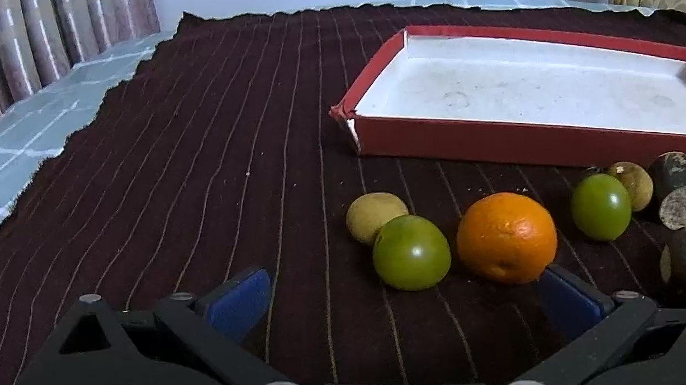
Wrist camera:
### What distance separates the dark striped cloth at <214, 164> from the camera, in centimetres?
28 cm

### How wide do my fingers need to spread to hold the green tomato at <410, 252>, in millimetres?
33 mm

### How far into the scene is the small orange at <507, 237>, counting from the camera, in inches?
7 in

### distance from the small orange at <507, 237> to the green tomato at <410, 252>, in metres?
0.04 m

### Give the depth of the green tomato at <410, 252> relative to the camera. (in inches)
7 in

